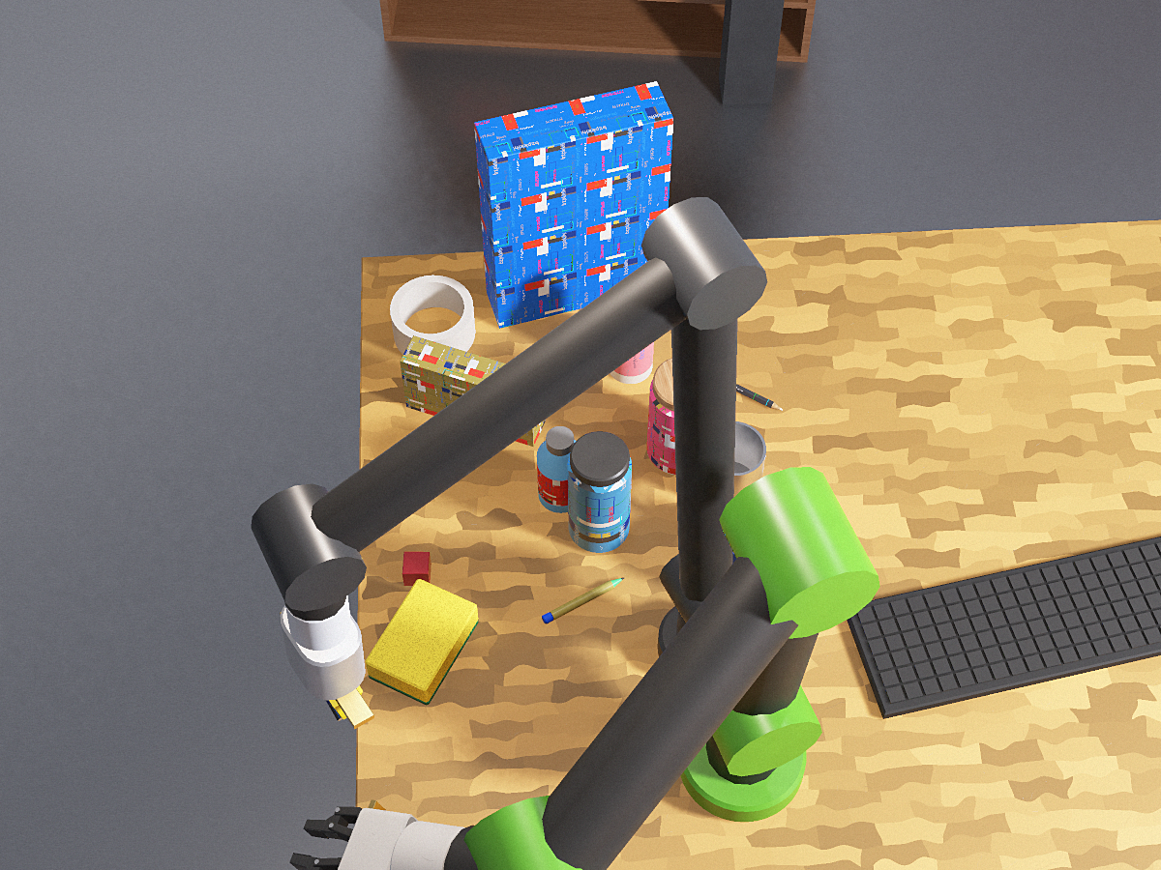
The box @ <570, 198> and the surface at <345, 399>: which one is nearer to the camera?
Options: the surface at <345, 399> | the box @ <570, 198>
the box @ <570, 198>
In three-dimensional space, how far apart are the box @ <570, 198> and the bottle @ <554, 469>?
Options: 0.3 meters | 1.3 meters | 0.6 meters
0.3 meters
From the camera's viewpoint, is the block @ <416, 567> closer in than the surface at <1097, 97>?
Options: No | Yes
Yes
